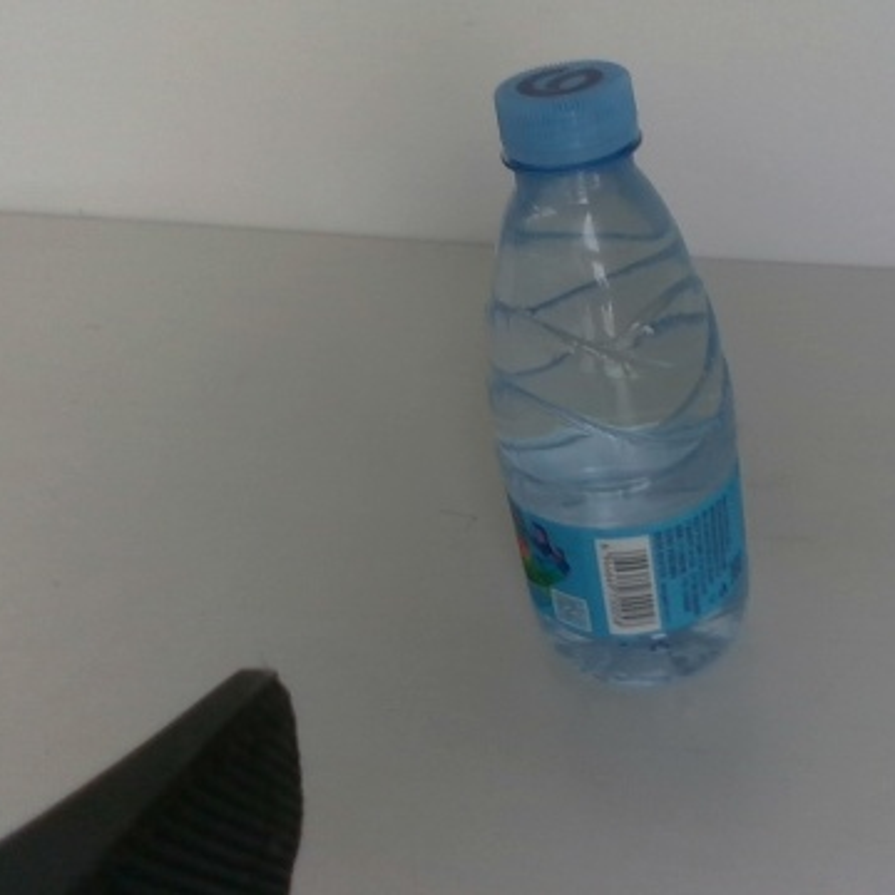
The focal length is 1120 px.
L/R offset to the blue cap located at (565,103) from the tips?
1.0 cm to the left
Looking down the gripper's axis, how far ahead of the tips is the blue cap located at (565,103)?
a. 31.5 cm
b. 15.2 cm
b
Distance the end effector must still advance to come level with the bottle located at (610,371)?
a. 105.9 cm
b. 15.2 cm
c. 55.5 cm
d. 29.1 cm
b
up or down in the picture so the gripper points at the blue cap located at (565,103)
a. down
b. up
b
